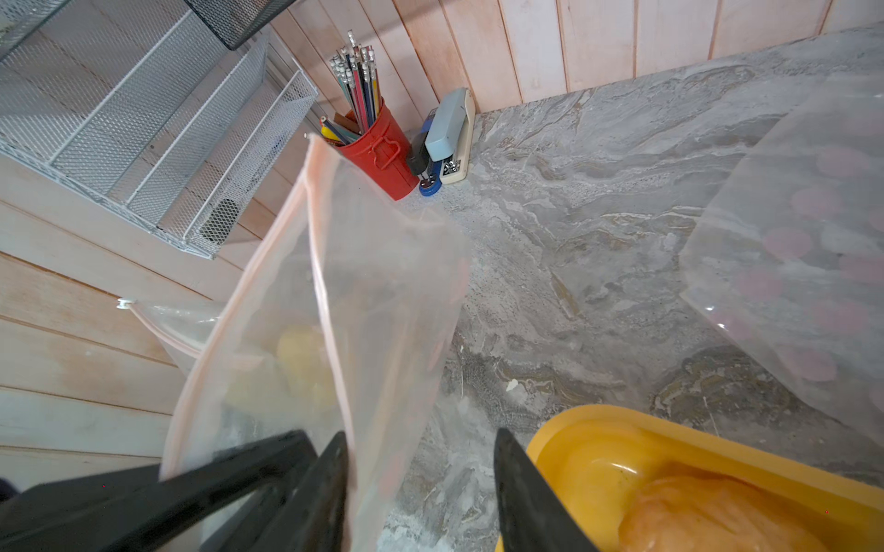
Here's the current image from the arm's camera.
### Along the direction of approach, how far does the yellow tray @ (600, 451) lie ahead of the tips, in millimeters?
Close to 84 mm.

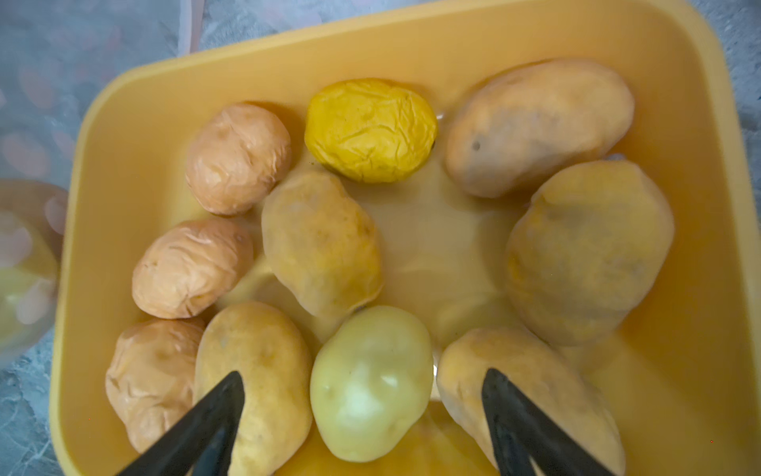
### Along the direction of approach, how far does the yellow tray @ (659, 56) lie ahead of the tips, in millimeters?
Close to 75 mm.

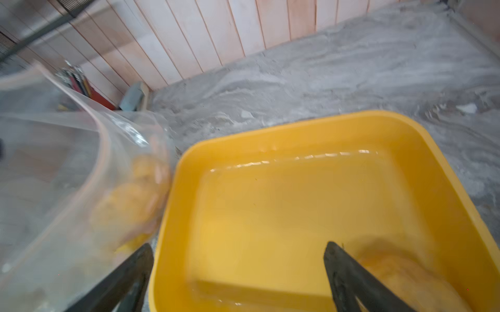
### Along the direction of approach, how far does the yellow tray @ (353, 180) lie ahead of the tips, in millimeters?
Close to 164 mm.

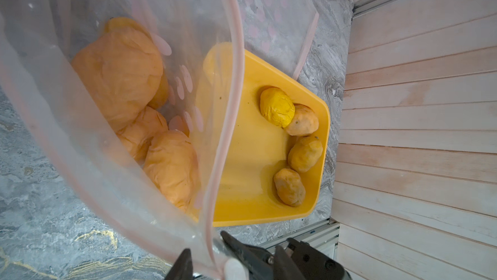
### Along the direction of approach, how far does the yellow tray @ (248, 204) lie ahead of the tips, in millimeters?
Close to 228 mm.

